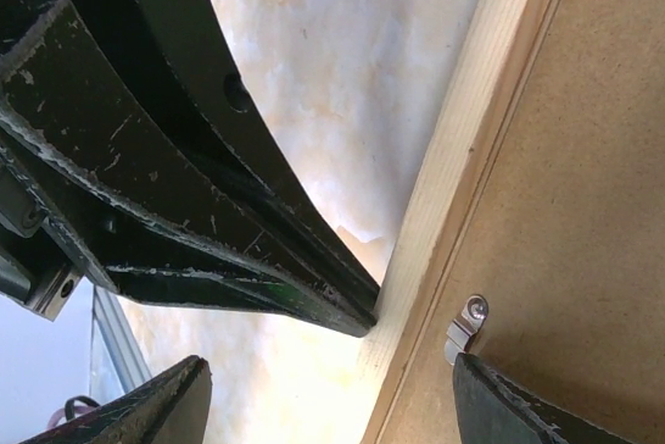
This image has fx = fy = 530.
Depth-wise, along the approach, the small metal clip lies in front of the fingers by 10 mm.
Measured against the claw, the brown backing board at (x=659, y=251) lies right.
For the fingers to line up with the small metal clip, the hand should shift 38 mm to the right.
